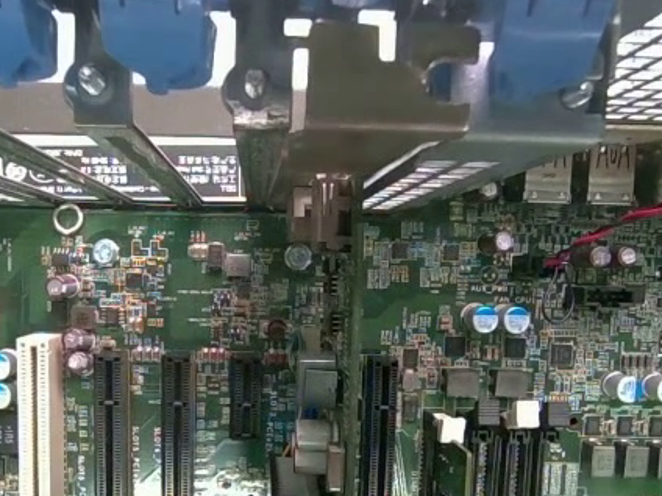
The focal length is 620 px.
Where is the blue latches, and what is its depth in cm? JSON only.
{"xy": [155, 3], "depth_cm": 6.4}
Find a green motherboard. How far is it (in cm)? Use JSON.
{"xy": [203, 301], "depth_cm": 18.9}
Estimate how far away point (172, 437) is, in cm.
19.1
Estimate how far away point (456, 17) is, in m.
0.071
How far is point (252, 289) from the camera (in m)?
0.189
